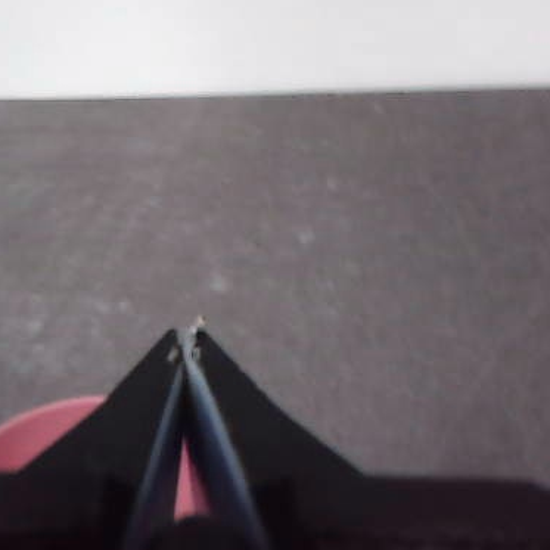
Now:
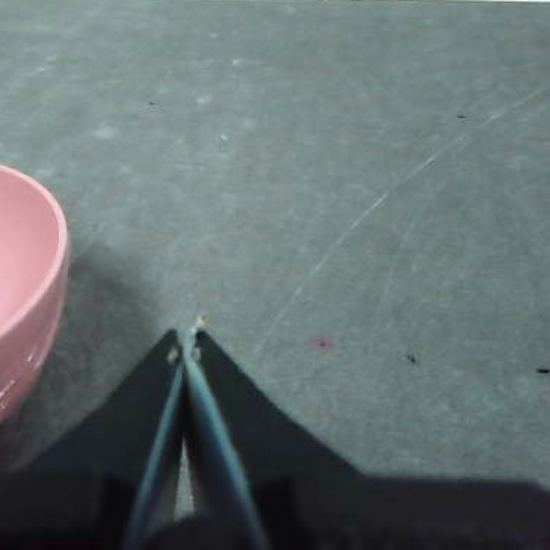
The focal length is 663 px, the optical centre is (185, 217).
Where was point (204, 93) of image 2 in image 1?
[305, 228]
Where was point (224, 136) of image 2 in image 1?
[331, 286]
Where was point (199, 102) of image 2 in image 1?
[302, 240]
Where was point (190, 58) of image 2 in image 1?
[287, 181]
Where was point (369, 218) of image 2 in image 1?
[480, 394]
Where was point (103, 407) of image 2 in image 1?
on the gripper
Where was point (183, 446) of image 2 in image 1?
on the gripper
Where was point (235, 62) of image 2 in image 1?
[330, 184]
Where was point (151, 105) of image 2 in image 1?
[257, 246]
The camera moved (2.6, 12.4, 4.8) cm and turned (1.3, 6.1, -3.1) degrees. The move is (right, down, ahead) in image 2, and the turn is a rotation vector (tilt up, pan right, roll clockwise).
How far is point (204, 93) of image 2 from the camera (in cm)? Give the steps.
In image 1: (305, 228)
Lens distortion: small
Without the rotation = (305, 228) rotated by (-1.3, -6.1, 3.1) degrees = (232, 247)
Disparity in y = 247 - 93 = 154 px
Pixels from centre = 247 - 217 = 30 px
Depth = (focal length * move down - pixels from centre * move ahead) / disparity = (663 * 12.4 - 30 * 4.8) / 154 = (8221.2 - 144) / 154 = 8077.2 / 154 = 52.4 cm
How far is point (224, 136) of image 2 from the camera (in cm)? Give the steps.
In image 1: (331, 286)
Lens distortion: small
Without the rotation = (331, 286) rotated by (-1.3, -6.1, 3.1) degrees = (254, 306)
Disparity in y = 306 - 136 = 170 px
Pixels from centre = 306 - 217 = 89 px
Depth = (focal length * move down - pixels from centre * move ahead) / disparity = (663 * 12.4 - 89 * 4.8) / 170 = (8221.2 - 427.2) / 170 = 7794 / 170 = 45.8 cm
